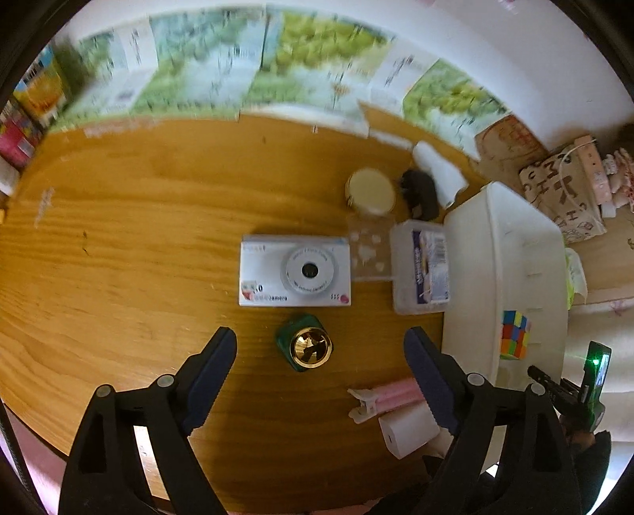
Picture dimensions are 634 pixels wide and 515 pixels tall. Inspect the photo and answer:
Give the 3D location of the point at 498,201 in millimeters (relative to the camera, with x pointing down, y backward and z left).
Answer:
(-74, -221, -211)

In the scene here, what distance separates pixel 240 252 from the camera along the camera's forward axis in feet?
0.671

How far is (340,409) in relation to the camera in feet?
0.671

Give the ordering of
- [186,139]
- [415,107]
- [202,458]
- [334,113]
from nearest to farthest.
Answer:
[202,458], [186,139], [334,113], [415,107]

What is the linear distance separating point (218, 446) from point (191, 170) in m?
0.267

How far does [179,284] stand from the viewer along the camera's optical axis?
187mm

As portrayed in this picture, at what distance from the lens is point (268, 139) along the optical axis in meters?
0.228

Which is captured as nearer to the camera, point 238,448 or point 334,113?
point 238,448

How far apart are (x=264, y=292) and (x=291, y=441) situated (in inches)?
5.84

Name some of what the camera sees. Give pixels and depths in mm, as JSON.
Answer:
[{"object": "green bottle", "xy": [305, 347], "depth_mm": 165}]

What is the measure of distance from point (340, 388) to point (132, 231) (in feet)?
0.811

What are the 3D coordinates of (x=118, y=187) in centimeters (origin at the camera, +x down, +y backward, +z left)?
(-8.0, -17.9, 20.6)

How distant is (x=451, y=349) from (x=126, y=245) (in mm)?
342

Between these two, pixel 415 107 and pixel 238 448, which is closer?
pixel 238 448

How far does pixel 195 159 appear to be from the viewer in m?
0.205

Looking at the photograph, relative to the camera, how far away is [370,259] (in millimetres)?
234

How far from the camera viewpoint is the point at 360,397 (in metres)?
0.190

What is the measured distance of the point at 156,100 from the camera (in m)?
0.200
